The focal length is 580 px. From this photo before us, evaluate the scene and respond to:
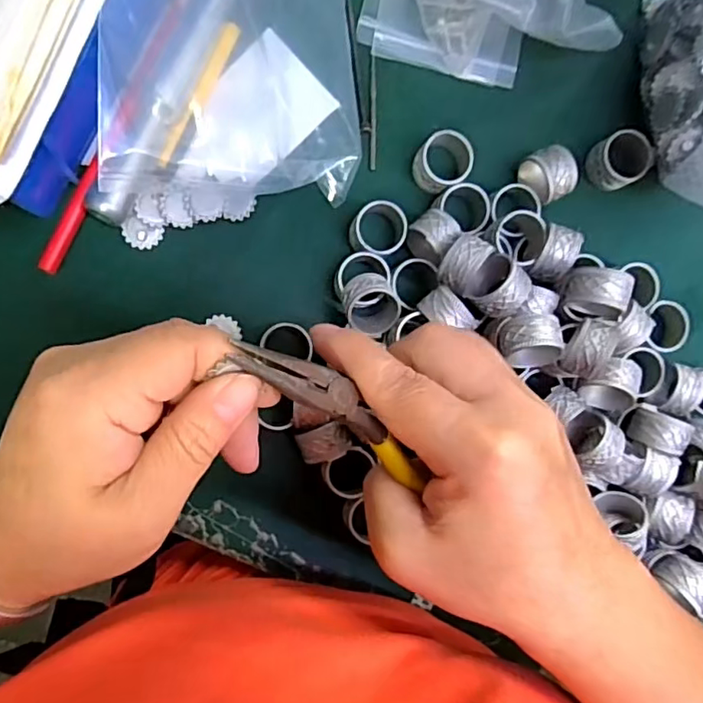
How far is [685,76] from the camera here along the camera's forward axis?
32.9cm

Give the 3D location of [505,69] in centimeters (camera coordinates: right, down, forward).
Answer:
(7.9, -15.0, 34.3)

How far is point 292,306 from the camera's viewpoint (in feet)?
1.01

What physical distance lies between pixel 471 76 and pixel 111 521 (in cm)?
29.9

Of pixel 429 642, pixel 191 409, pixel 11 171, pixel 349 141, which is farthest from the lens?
pixel 349 141

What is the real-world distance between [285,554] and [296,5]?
0.946 feet

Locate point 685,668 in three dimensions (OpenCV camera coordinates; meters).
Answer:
(0.113, 0.112, 0.206)

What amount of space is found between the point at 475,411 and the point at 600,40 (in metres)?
0.24

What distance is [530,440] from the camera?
0.609ft

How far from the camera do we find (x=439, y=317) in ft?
0.95

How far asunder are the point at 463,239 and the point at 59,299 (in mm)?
206

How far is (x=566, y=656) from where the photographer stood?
0.20 metres

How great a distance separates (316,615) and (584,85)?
0.32 m

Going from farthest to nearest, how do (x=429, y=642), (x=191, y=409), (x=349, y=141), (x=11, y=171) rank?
(x=349, y=141) > (x=429, y=642) > (x=11, y=171) > (x=191, y=409)

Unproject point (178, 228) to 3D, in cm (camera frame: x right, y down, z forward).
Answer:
(-9.3, -6.2, 29.7)

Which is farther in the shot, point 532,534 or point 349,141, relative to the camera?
point 349,141

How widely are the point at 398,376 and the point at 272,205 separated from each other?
0.15 m

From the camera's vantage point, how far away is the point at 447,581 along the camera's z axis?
7.43 inches

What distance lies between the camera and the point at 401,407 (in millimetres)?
193

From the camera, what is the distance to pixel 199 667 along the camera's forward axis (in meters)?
0.17

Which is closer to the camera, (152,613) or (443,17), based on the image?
(152,613)

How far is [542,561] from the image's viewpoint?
0.19 meters

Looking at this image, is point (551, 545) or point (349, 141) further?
point (349, 141)
